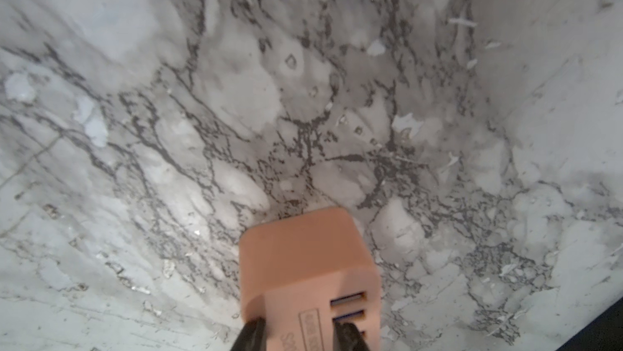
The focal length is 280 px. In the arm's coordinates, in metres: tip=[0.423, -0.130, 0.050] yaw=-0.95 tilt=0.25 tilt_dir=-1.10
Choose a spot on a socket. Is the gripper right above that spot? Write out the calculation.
Socket: pixel (304, 263)
Spot straight below the gripper: (294, 326)
Offset right in the image ~ 0.005 m
Offset up in the image ~ 0.020 m
Image right, in the arm's axes = (cos(yaw), sin(yaw)) = (cos(-0.95), sin(-0.95)) = (0.582, -0.813)
Image up, in the arm's axes = (-sin(yaw), cos(yaw)) = (0.813, 0.582)
Move = offset right * image right + offset up * image up = 0.005 * (0.582, -0.813) + 0.020 * (0.813, 0.582) = (0.019, 0.008) m
Target = tip + move = (0.423, -0.130) + (0.019, 0.008) = (0.442, -0.122) m
Length of the move = sqrt(0.019**2 + 0.008**2) = 0.021 m
Lined up (within 0.02 m)? 0.021 >= 0.02, so no
